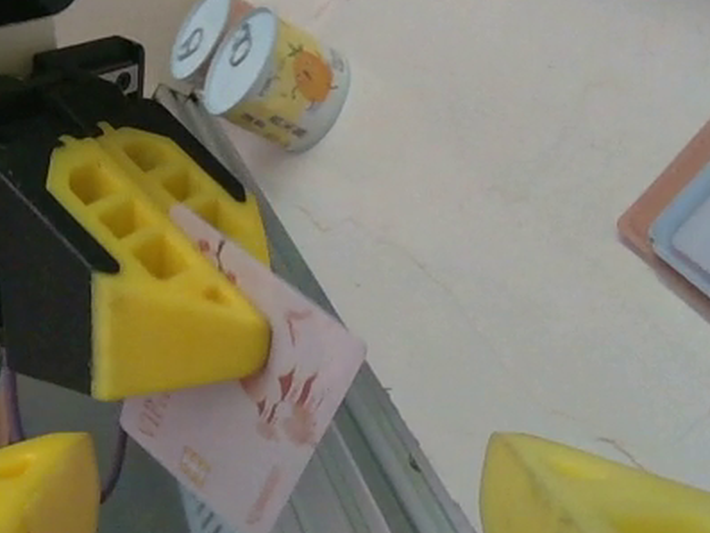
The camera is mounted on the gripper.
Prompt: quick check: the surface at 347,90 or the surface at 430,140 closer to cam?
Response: the surface at 430,140

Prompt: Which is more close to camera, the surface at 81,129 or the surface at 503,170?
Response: the surface at 81,129

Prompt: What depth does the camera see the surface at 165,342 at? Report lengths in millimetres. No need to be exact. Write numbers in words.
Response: one hundred forty-five millimetres

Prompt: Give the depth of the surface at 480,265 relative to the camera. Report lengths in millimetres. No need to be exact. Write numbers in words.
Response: three hundred nineteen millimetres

